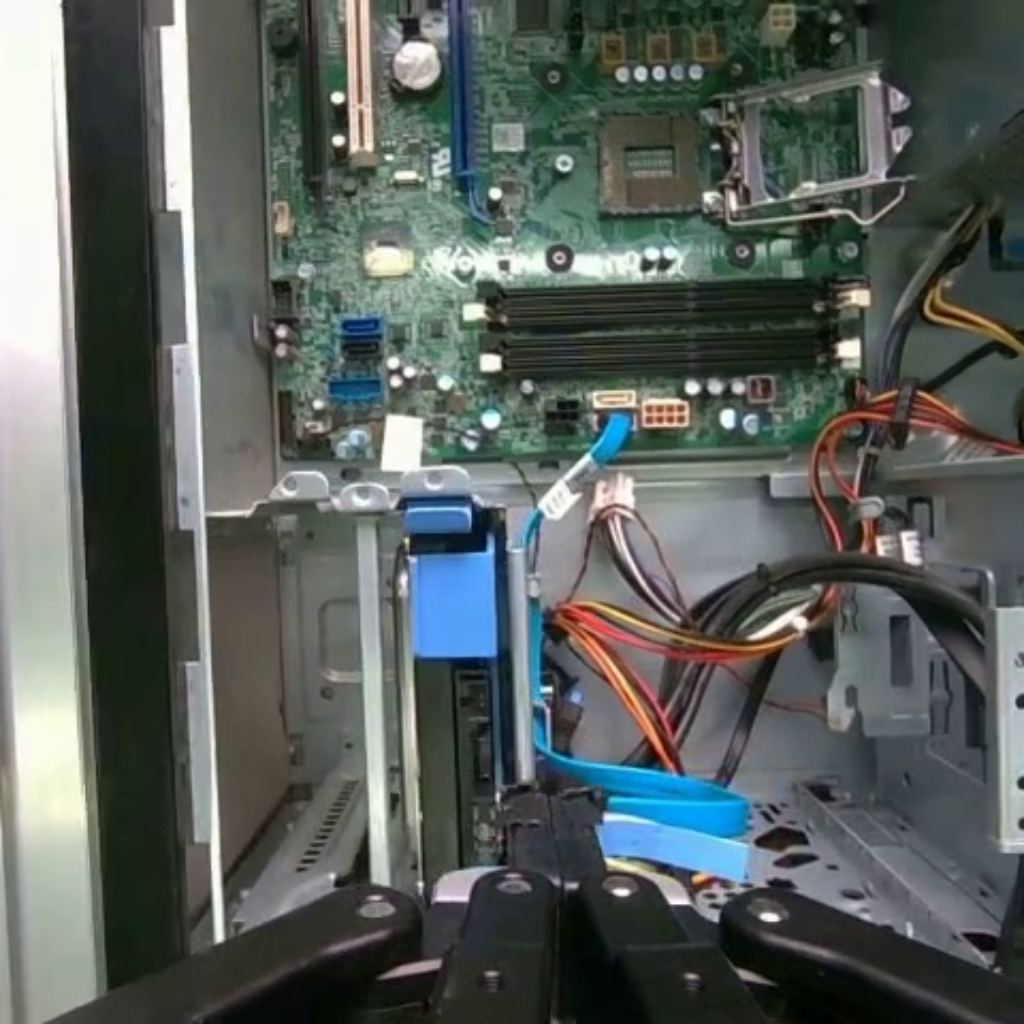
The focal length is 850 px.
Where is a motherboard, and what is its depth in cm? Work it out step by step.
Position in the image: (510, 257)
Opposite edges: (272, 230), (862, 230)
Apparent size = 862 − 272 = 590 px
Physical size ≈ 24.7 cm
Depth = focal length × physical size / apparent size = 850 × 24.7 / 590 = 35.6 cm
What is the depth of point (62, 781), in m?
0.382
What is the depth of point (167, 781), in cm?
20.1
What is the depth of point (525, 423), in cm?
35.6
